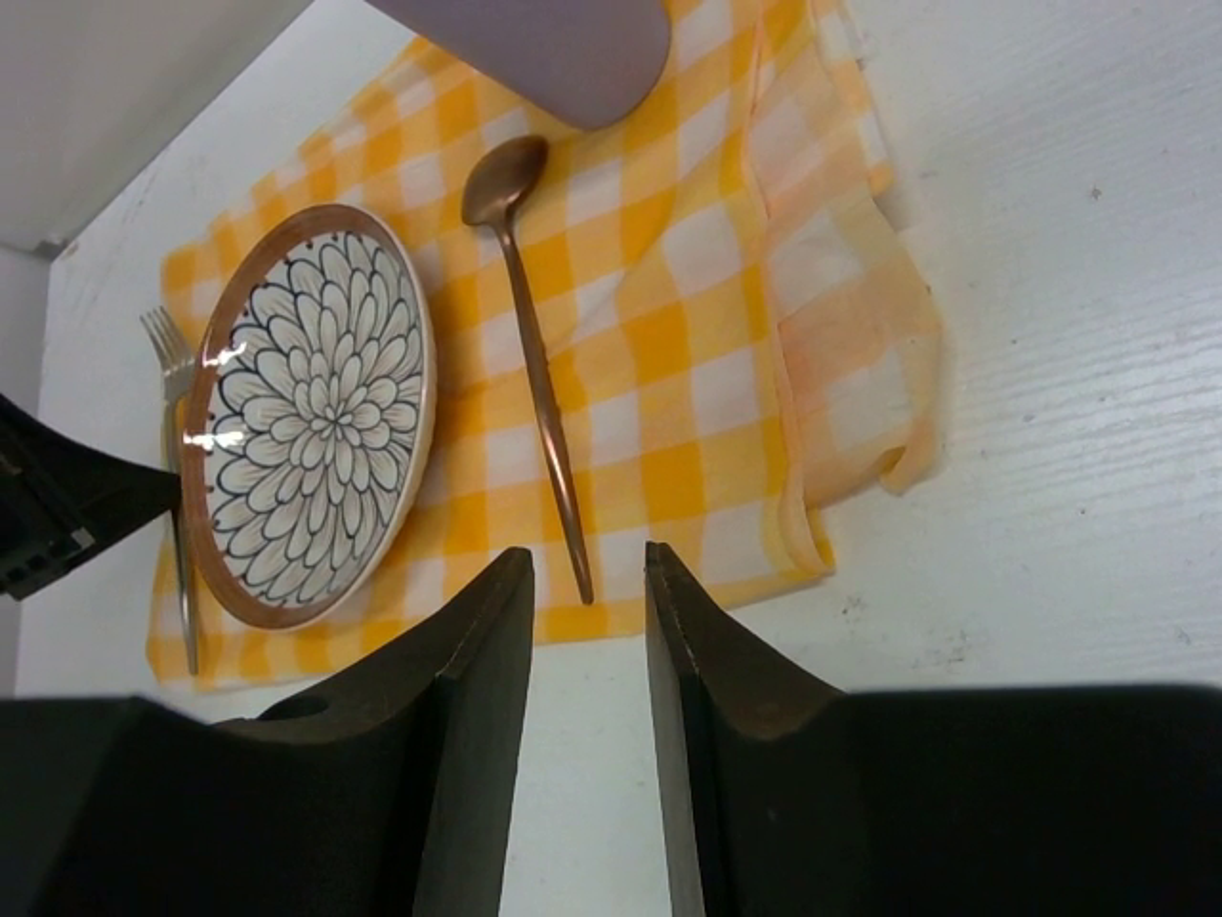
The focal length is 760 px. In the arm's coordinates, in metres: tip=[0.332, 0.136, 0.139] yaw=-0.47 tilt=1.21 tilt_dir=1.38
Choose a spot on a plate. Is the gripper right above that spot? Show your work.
Plate: pixel (308, 430)
Where the gripper would land: (813, 593)
Offset right in the picture ≈ -0.262 m
Offset up in the picture ≈ 0.098 m
Picture right, in the arm's axes = (cos(yaw), sin(yaw)) = (cos(-0.47), sin(-0.47)) = (0.892, -0.453)
Picture up, in the arm's axes = (-sin(yaw), cos(yaw)) = (0.453, 0.892)
Move = offset right · picture right + offset up · picture up = -0.262 · (0.892, -0.453) + 0.098 · (0.453, 0.892) = (-0.189, 0.206) m
New position = tip + move = (0.332, 0.136) + (-0.189, 0.206) = (0.143, 0.342) m
Distance to move = √((-0.189)² + 0.206²) = 0.280 m
Lined up (within 0.02 m)? 0.280 ≥ 0.02, so no
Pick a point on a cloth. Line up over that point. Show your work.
Cloth: pixel (739, 316)
Where the gripper would land: (813, 593)
Offset right in the picture ≈ -0.008 m
Offset up in the picture ≈ 0.088 m
Picture right, in the arm's axes = (cos(yaw), sin(yaw)) = (cos(-0.47), sin(-0.47)) = (0.892, -0.453)
Picture up, in the arm's axes = (-sin(yaw), cos(yaw)) = (0.453, 0.892)
Move = offset right · picture right + offset up · picture up = -0.008 · (0.892, -0.453) + 0.088 · (0.453, 0.892) = (0.033, 0.082) m
New position = tip + move = (0.332, 0.136) + (0.033, 0.082) = (0.365, 0.218) m
Distance to move = √(0.033² + 0.082²) = 0.088 m
Lined up before moving (within 0.02 m)? 0.088 ≥ 0.02, so no
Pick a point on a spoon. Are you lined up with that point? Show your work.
Spoon: pixel (503, 180)
Where the gripper would land: (813, 593)
Offset right in the picture ≈ -0.112 m
Offset up in the picture ≈ 0.180 m
Picture right, in the arm's axes = (cos(yaw), sin(yaw)) = (cos(-0.47), sin(-0.47)) = (0.892, -0.453)
Picture up, in the arm's axes = (-sin(yaw), cos(yaw)) = (0.453, 0.892)
Move = offset right · picture right + offset up · picture up = -0.112 · (0.892, -0.453) + 0.180 · (0.453, 0.892) = (-0.018, 0.211) m
New position = tip + move = (0.332, 0.136) + (-0.018, 0.211) = (0.314, 0.347) m
Distance to move = √((-0.018)² + 0.211²) = 0.212 m
Lined up (within 0.02 m)? 0.212 ≥ 0.02, so no
